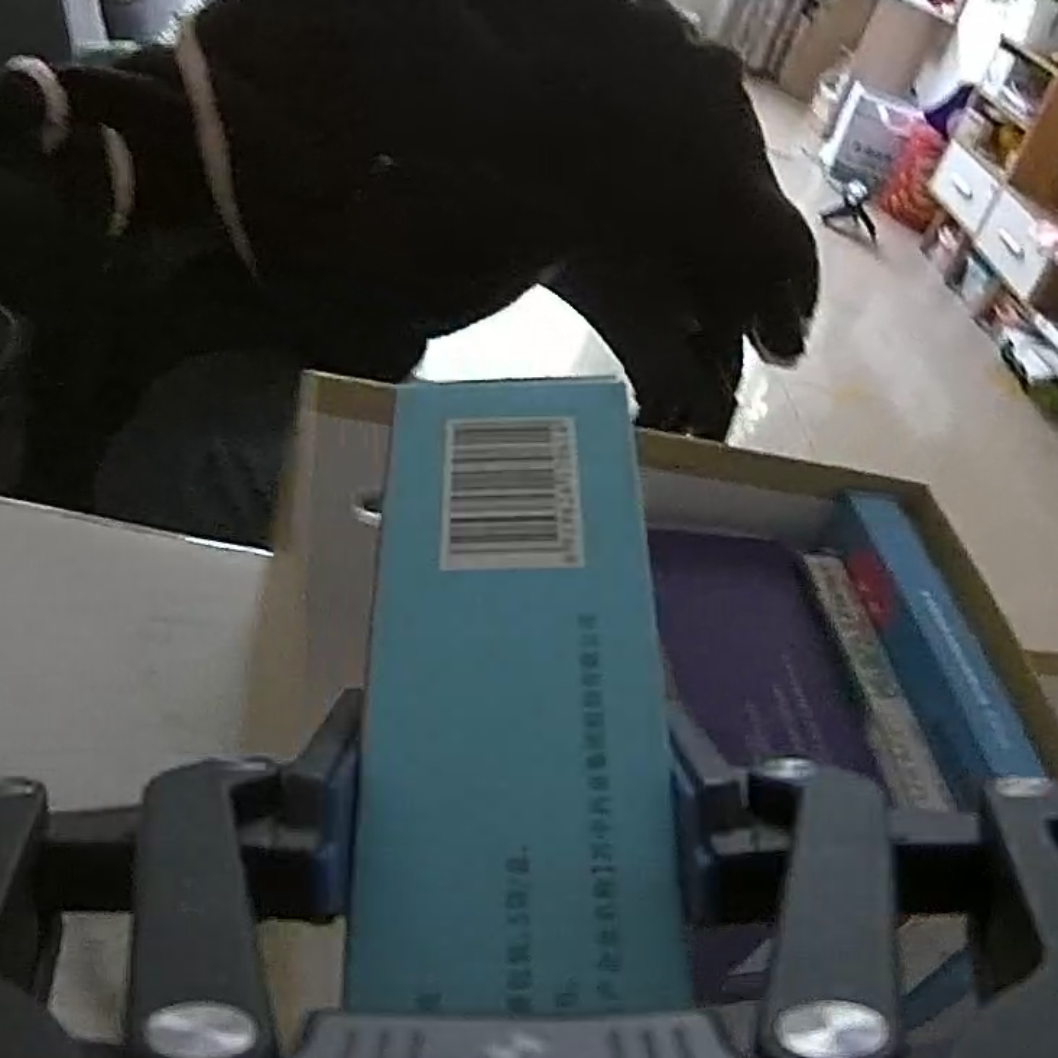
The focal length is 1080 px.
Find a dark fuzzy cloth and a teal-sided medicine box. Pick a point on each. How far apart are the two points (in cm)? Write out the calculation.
Dark fuzzy cloth: pixel (456, 117), depth ≈ 78.5 cm
Teal-sided medicine box: pixel (512, 882), depth ≈ 11.3 cm
Offset across the image ≈ 32.3 cm
Depth offset = 78.5 − 11.3 = 67.2 cm
Total distance = √(offset across the image² + depth offset²) = √(32.3² + 67.2²) = 74.6 cm
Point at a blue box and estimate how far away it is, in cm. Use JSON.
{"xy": [961, 706], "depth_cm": 28.9}
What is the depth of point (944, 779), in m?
0.286
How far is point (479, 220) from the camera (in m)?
0.813
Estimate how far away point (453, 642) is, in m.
0.133
